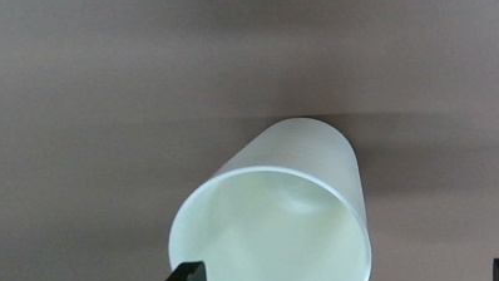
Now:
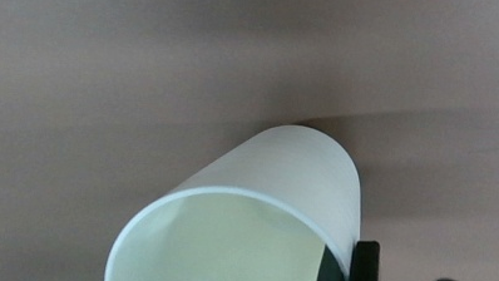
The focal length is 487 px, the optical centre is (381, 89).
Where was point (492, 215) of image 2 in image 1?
[480, 205]
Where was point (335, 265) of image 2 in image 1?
on the gripper
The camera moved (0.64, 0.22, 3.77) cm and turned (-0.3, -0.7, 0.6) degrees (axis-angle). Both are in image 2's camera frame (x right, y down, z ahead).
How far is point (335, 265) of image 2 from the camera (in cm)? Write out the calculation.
Same point in image 1: it moves with the camera, so can't triangulate
Estimated depth ≈ 14.2 cm
